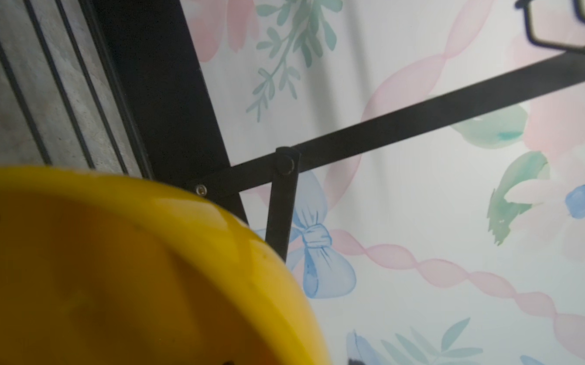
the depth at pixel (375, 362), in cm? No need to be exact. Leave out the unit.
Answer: 34
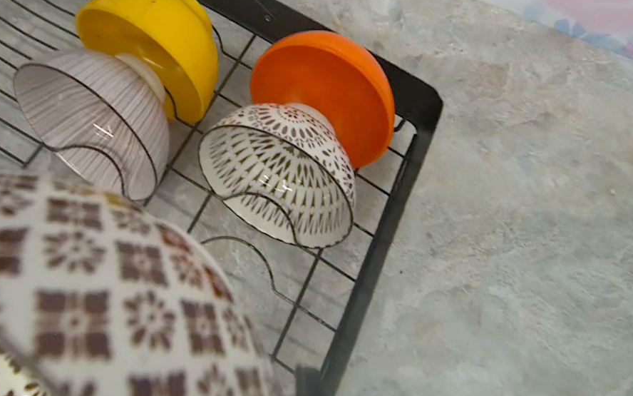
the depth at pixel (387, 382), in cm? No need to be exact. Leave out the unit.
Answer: 37
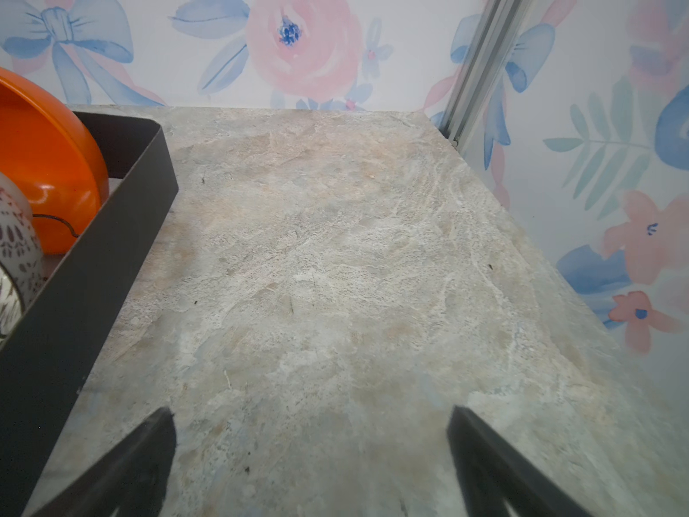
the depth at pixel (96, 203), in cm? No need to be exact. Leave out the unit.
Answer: 17
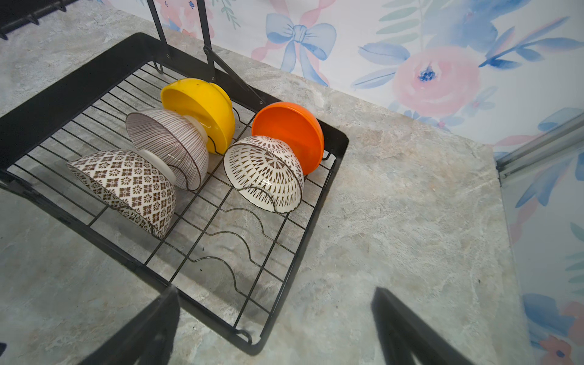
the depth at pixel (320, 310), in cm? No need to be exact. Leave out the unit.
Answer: 27
